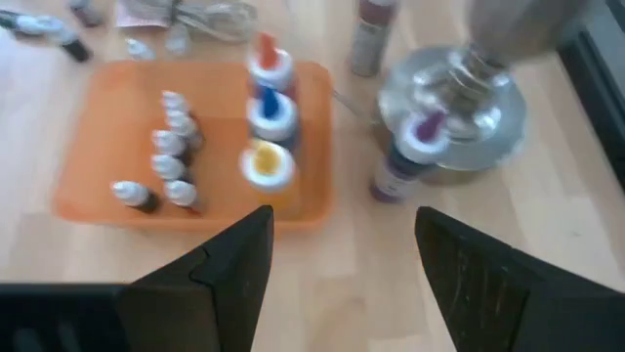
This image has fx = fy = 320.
- the purple-capped bottle at pixel 422,140 depth along approach from fingertips: 3.4 in.
- the purple-capped bottle at pixel 422,140 up/down from approach axis (gripper frame): Up 0.4 in.
- the purple-capped bottle at pixel 422,140 side relative to gripper (left/right): Right.
